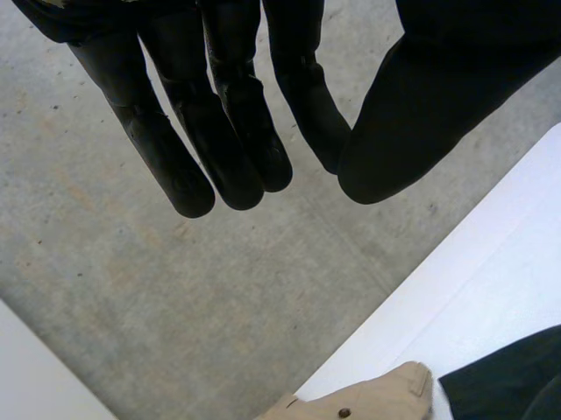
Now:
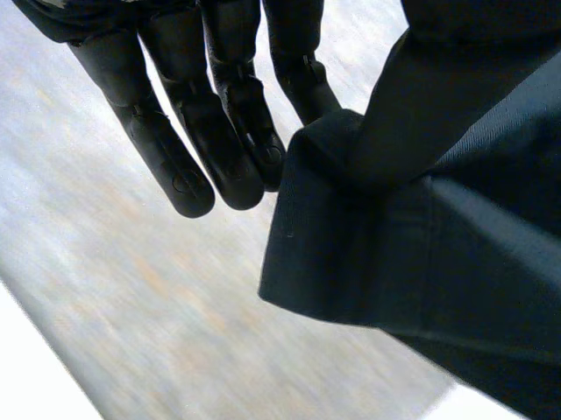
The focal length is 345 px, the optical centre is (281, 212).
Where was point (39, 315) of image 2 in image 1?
out of view
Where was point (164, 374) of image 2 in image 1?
[99, 289]
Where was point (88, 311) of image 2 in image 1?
[9, 229]
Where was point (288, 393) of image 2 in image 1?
[228, 303]
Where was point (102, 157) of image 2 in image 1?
[12, 62]
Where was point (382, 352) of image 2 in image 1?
[320, 262]
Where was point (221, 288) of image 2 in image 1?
[155, 203]
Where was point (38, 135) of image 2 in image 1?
out of view
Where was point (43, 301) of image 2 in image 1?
out of view
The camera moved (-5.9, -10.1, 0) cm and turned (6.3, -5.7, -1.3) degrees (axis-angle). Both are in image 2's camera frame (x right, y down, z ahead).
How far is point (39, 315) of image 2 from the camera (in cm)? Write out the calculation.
Same point in image 1: out of view, so can't triangulate
Depth by eye ≈ 65.1 cm
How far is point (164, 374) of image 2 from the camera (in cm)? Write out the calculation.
Same point in image 1: (99, 289)
Lens distortion: small
With the camera's turn undone = (99, 289) rotated by (-6.3, 5.7, 1.3) degrees = (134, 322)
Shift in y = 322 − 374 = -52 px
Pixels from centre = 322 − 212 = 110 px
Depth = (focal length × move down − pixels from centre × move ahead) ÷ shift = (345 × (-10.1) − 110 × 0) ÷ (-52) = (-3484.5 − 0) ÷ (-52) = -3484.5 ÷ (-52) = 67.0 cm
